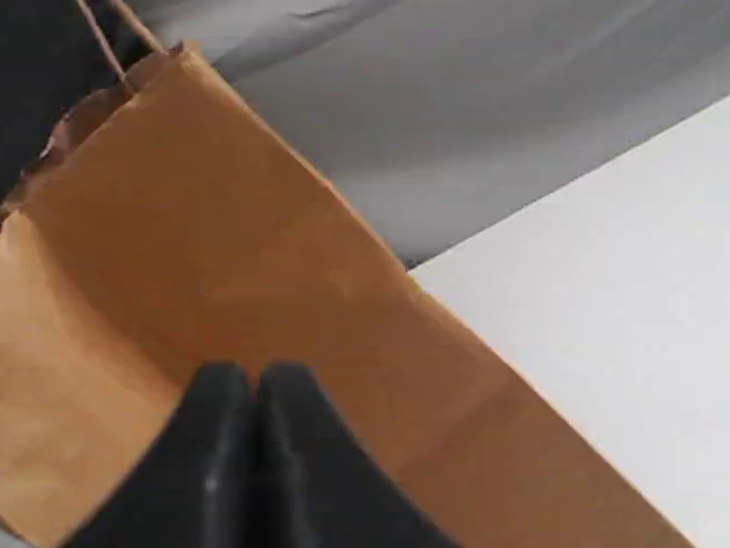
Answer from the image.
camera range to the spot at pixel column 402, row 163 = 81.5 centimetres.
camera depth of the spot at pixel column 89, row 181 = 26.1 centimetres.
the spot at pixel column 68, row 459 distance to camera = 25.9 centimetres.
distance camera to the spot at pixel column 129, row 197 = 26.4 centimetres.
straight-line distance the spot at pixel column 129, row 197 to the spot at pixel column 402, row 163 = 56.3 centimetres.
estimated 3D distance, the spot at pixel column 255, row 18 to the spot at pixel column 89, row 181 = 53.1 centimetres.
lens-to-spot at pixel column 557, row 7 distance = 76.3 centimetres.
